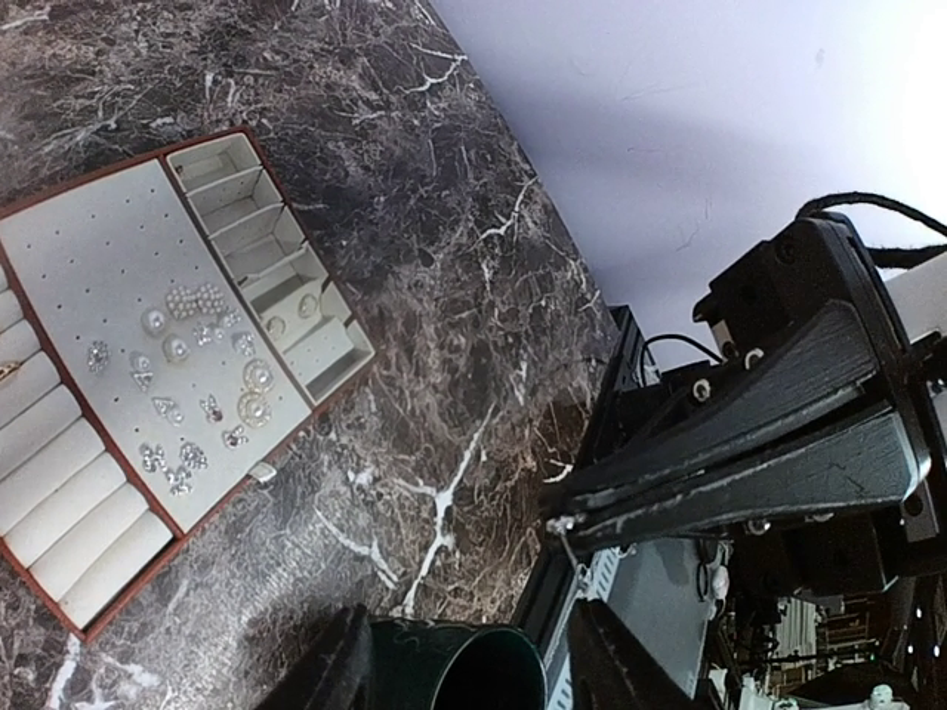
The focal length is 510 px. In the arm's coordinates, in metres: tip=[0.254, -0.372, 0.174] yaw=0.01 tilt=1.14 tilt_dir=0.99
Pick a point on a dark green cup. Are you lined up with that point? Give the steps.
Dark green cup: at (432, 664)
Spot straight below the gripper: (188, 581)
Error right in the image ≈ 0.076 m
Error up in the image ≈ -0.028 m
Image right, in the arm's axes = (cos(yaw), sin(yaw)) = (cos(0.01), sin(0.01)) = (1.000, 0.010)
Image up, in the arm's axes = (-sin(yaw), cos(yaw)) = (-0.010, 1.000)
Move = error right * image right + error up * image up = 0.076 * (1.000, 0.010) + (-0.028) * (-0.010, 1.000) = (0.076, -0.027) m
Target = tip + move = (0.254, -0.372) + (0.076, -0.027) = (0.330, -0.399) m
Distance to move = sqrt(0.076^2 + (-0.027)^2) = 0.081 m
Lined up (within 0.02 m)? 0.081 >= 0.02, so no
